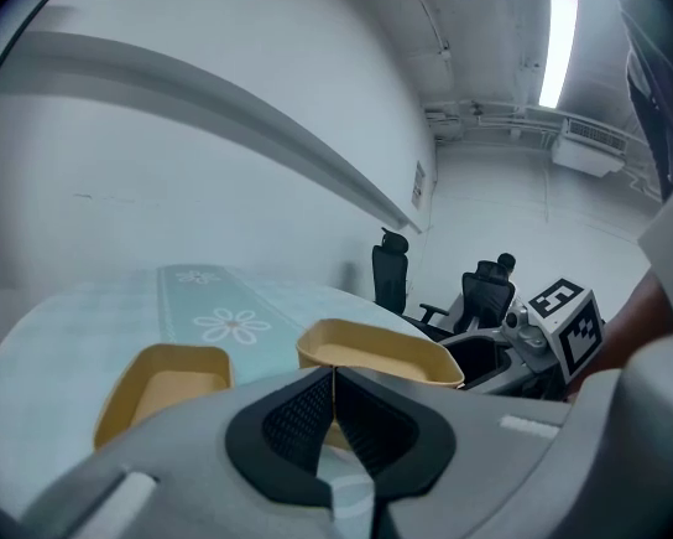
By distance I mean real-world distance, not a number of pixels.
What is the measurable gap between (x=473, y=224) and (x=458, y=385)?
10.223 ft

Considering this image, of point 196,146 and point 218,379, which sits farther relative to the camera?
point 196,146

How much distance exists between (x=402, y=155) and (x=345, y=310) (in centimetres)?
187.3

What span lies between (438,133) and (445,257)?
2.03 meters

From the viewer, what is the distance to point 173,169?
54.9cm

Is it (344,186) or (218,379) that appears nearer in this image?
(218,379)

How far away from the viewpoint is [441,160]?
8.981 ft

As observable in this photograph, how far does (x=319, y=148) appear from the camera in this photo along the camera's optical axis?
992 millimetres

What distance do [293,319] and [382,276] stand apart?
39.09 inches

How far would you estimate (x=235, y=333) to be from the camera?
32.2 centimetres

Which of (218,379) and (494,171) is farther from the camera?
(494,171)

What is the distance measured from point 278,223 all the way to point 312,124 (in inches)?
22.20

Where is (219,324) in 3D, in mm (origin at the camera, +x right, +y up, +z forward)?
(-241, -112, 339)

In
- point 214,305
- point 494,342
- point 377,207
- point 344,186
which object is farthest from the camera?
point 377,207

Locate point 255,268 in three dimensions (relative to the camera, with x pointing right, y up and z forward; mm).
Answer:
(-441, 8, 969)

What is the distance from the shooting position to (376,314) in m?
0.64

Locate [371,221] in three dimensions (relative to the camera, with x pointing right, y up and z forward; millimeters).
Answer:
(352, 484, 1828)

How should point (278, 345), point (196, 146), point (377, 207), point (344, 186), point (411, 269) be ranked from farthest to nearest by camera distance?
1. point (411, 269)
2. point (377, 207)
3. point (344, 186)
4. point (196, 146)
5. point (278, 345)

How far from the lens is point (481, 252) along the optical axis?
2354mm

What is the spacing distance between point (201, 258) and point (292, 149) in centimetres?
76.7

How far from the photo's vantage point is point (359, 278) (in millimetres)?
1893

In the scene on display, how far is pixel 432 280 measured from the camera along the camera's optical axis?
275.4 cm

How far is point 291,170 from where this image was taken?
3.264 ft
